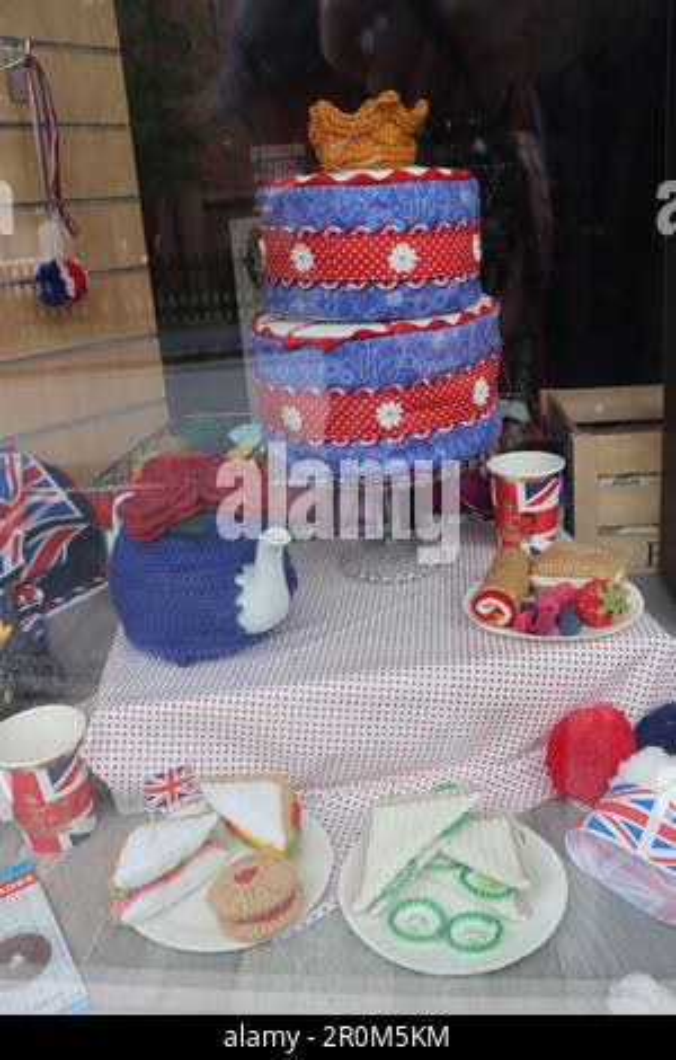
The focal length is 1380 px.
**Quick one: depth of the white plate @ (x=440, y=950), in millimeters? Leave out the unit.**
1217

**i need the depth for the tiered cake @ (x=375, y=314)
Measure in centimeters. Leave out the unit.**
139.7

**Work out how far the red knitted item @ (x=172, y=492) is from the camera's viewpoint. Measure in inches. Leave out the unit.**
55.3

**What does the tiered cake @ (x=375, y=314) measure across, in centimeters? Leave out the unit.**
24.5

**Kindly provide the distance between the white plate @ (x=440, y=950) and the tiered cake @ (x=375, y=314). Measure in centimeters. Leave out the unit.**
61.9

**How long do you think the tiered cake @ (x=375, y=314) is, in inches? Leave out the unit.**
13.8

